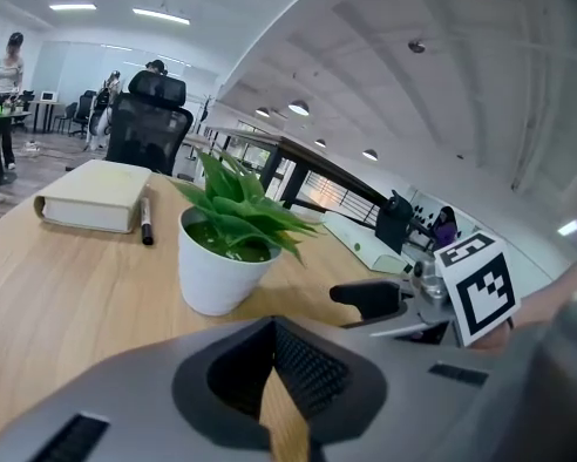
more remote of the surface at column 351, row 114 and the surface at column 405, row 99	surface at column 351, row 114
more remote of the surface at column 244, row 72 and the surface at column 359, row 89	surface at column 359, row 89
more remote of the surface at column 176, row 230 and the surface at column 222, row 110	surface at column 222, row 110
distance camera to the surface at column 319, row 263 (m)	0.42
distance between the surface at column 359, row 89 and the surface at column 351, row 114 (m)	1.32
